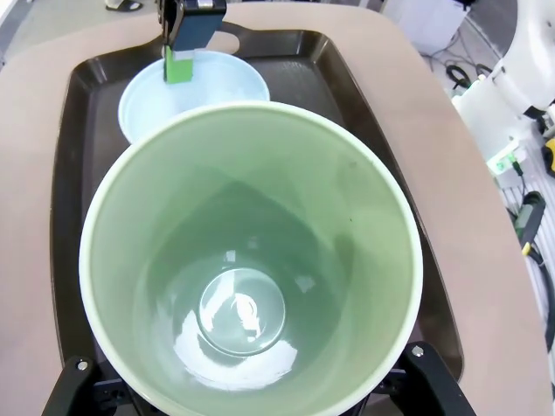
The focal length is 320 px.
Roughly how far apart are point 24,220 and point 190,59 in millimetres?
205

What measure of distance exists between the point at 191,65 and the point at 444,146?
279 mm

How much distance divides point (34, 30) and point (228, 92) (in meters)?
2.456

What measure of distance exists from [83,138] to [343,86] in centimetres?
26.3

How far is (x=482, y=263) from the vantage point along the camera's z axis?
0.271m

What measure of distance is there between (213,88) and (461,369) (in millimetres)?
304

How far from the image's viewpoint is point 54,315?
0.172 meters

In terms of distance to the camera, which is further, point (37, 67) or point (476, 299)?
point (37, 67)

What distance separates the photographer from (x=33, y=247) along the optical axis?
214 millimetres

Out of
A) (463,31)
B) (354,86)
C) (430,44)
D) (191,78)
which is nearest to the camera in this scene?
(191,78)

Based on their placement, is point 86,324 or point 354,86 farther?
point 354,86

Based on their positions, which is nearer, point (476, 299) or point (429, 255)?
point (429, 255)

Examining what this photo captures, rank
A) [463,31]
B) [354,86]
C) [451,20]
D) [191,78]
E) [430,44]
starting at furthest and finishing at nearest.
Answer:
1. [463,31]
2. [430,44]
3. [451,20]
4. [354,86]
5. [191,78]

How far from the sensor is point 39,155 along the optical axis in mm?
249

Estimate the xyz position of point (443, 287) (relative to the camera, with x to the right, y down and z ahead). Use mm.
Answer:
(131, 61, 221)

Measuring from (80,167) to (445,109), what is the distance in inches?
16.26

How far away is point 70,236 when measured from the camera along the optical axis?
0.689 feet

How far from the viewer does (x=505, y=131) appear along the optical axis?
1.408 feet

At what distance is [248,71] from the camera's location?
24.6 cm

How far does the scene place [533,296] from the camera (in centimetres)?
26.4

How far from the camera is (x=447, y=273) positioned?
0.261 metres

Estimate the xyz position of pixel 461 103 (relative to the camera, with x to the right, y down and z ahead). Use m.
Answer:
(0.345, -0.196, 0.502)

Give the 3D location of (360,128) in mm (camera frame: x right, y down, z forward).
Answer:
(79, -76, 290)
